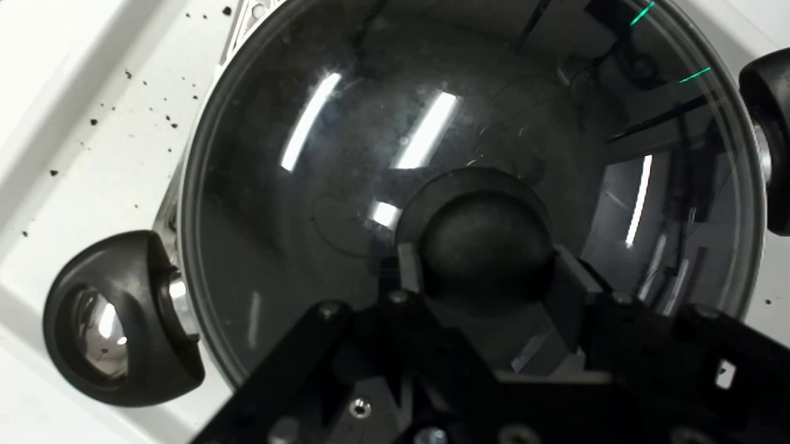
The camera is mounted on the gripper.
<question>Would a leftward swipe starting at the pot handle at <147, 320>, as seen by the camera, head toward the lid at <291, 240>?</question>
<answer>no</answer>
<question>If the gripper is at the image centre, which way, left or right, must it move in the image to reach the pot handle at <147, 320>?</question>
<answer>left</answer>
